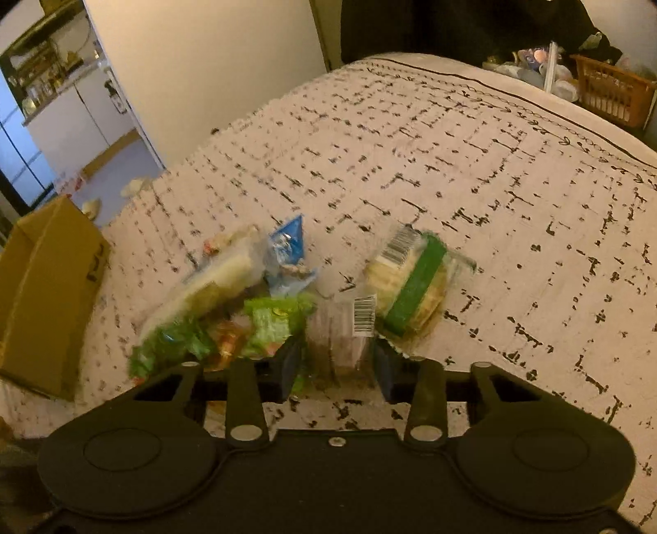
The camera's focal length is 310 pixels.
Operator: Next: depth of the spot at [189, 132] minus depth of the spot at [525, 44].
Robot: approximately 74.7 cm
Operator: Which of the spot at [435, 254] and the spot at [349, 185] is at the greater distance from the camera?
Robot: the spot at [349, 185]
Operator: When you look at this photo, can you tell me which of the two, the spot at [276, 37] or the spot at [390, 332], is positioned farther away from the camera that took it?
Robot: the spot at [276, 37]
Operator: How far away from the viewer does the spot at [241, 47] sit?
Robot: approximately 99.4 cm
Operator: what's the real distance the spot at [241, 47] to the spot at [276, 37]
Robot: approximately 17.7 cm
